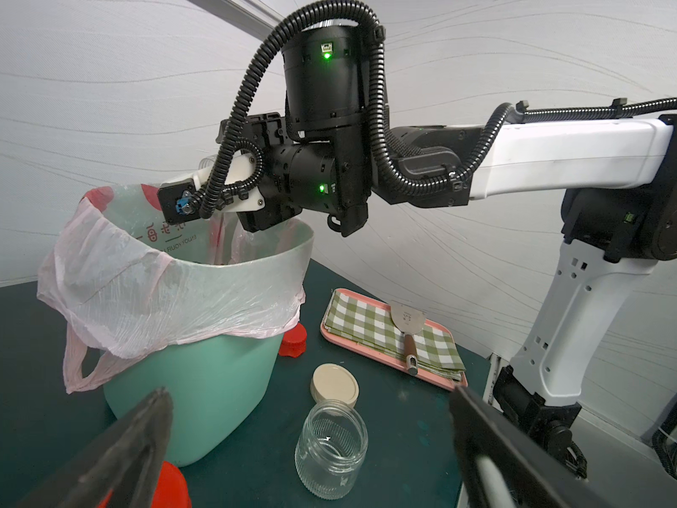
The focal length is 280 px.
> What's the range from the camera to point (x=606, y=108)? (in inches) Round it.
Its depth is about 11 in.
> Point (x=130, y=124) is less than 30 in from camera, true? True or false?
true
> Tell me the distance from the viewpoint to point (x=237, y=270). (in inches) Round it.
Roughly 9 in from the viewpoint.
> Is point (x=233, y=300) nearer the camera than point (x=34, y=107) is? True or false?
true
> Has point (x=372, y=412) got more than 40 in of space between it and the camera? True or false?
false
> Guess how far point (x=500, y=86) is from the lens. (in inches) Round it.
Depth: 25 in.
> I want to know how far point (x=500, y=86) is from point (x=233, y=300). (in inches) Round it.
Somewhere around 28 in.
